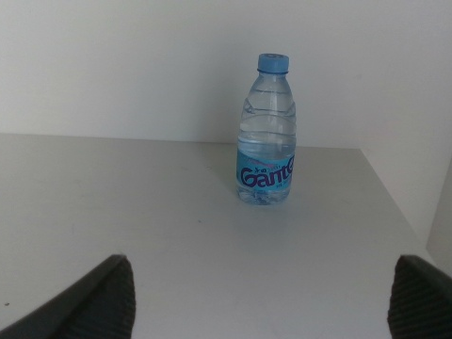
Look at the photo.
- the bottle at column 266, row 133 real-world length: 17 cm
- the bottle at column 266, row 133 distance from lens: 47 cm
- required jaw opening for the bottle at column 266, row 133: 6 cm
